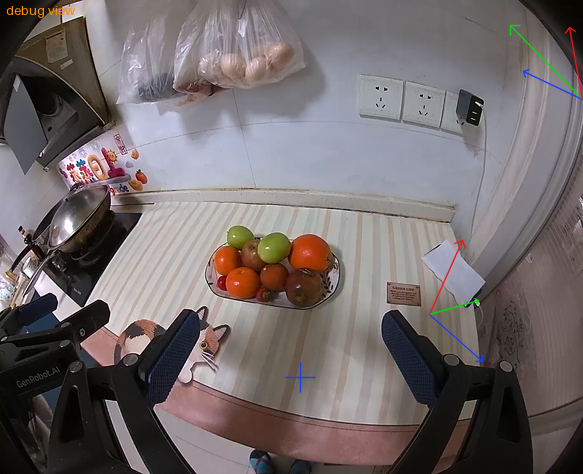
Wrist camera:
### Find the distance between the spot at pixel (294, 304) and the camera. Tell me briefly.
The spot at pixel (294, 304) sits 387 mm from the camera.

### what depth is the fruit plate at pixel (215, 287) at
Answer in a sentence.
Seen from the camera, the fruit plate at pixel (215, 287) lies at a depth of 435 mm.

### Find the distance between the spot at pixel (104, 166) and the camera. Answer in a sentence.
The camera sees the spot at pixel (104, 166) at a depth of 639 mm.

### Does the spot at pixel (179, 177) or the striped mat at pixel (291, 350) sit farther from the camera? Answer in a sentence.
Of the spot at pixel (179, 177) and the striped mat at pixel (291, 350), the more distant from the viewpoint is the spot at pixel (179, 177).

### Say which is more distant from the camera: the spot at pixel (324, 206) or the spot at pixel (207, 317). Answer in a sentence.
Of the spot at pixel (324, 206) and the spot at pixel (207, 317), the more remote from the camera is the spot at pixel (324, 206).

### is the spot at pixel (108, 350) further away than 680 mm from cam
No.

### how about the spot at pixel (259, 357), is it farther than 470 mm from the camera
No.

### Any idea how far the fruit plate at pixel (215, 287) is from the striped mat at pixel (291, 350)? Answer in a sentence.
The vector from the fruit plate at pixel (215, 287) to the striped mat at pixel (291, 350) has a length of 195 mm.

